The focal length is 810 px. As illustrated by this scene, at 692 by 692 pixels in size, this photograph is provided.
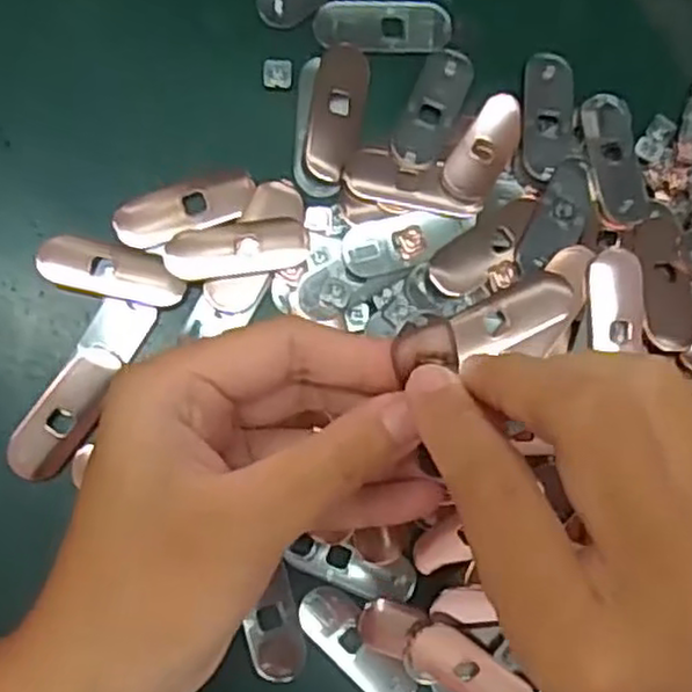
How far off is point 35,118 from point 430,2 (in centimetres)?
15.1

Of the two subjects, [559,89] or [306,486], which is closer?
[306,486]

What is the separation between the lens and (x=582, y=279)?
281 mm

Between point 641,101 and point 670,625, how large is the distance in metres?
0.214

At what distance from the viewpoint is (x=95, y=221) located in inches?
11.37

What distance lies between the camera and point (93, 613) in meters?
0.190

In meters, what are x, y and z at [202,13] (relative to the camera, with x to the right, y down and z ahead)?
(-0.052, -0.120, 0.302)

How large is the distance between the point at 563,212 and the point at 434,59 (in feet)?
0.244

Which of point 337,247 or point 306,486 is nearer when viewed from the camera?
point 306,486

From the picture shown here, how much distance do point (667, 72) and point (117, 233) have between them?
0.214m

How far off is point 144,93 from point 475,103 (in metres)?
0.120

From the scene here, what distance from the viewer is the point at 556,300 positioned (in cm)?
28.1

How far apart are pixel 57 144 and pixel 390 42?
12.6 cm

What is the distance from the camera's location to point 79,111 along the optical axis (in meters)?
0.296

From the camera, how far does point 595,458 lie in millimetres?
163

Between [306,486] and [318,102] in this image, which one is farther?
[318,102]

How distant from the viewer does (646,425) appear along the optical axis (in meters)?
0.166

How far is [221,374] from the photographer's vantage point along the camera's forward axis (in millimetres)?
206

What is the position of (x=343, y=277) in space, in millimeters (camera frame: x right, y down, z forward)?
(-1, -24, 288)

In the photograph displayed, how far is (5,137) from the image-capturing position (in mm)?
291

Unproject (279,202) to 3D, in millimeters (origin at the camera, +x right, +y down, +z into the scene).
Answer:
(-23, -51, 290)
